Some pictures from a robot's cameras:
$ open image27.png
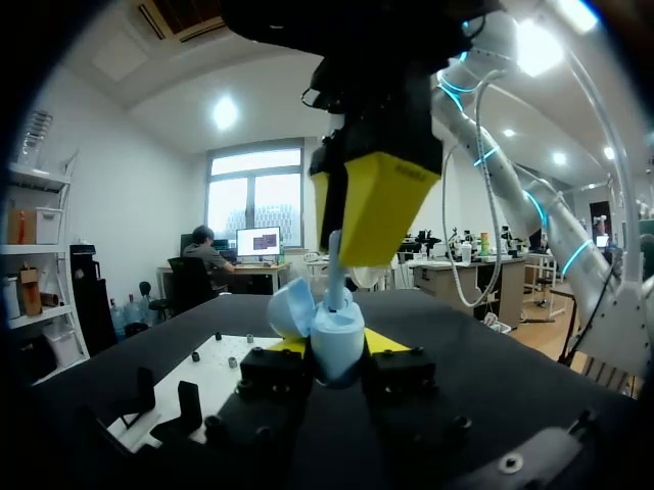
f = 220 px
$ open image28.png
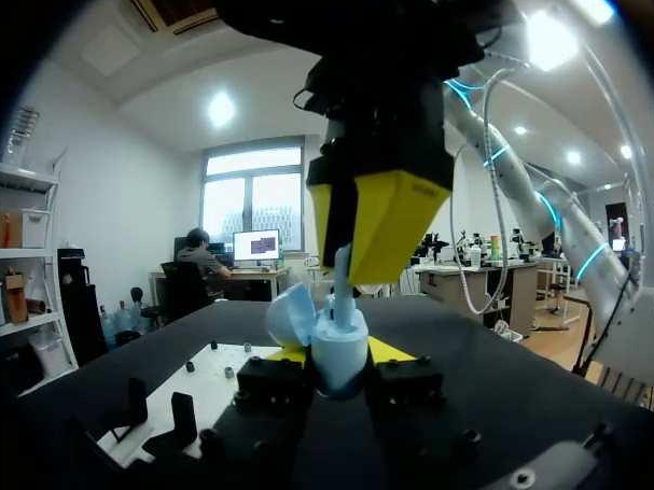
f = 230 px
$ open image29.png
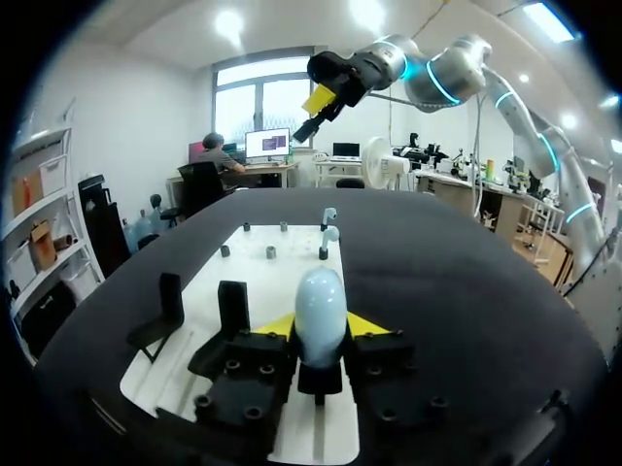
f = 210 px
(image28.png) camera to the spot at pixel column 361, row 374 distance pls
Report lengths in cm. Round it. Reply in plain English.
8 cm from the camera.

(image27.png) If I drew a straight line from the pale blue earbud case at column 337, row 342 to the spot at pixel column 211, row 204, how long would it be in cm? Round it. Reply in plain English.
Roughly 349 cm.

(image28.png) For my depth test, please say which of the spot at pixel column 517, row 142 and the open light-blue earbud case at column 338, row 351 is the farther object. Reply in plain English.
I'd go with the spot at pixel column 517, row 142.

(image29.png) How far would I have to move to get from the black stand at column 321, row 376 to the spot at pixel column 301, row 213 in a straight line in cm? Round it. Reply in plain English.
I'd say 34 cm.

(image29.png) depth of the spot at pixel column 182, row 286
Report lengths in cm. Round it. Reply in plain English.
It's roughly 18 cm from the lens.

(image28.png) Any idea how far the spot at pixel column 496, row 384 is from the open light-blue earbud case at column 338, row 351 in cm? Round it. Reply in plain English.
I get 23 cm.

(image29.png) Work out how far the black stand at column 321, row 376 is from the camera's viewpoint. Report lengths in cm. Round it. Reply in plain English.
The camera is 7 cm from the black stand at column 321, row 376.

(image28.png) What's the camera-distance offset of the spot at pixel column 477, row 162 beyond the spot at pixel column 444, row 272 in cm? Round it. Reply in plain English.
I'd say 136 cm.

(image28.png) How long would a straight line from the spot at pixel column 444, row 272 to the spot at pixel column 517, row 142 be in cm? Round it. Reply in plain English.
Straight line: 289 cm.

